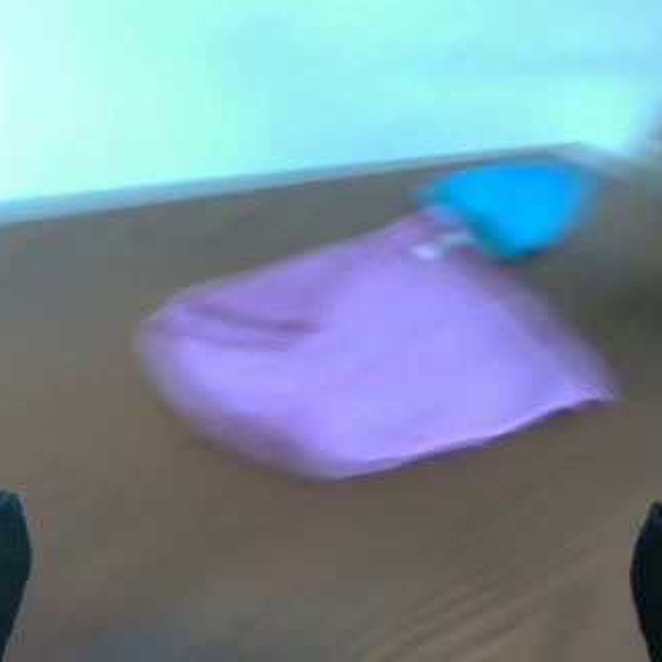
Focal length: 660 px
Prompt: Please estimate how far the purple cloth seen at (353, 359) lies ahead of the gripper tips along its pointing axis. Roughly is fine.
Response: 33 cm

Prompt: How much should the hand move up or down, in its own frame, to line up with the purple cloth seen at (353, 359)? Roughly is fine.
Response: 17 cm down

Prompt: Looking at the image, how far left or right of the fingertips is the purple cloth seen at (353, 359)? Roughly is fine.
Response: 2 cm to the right

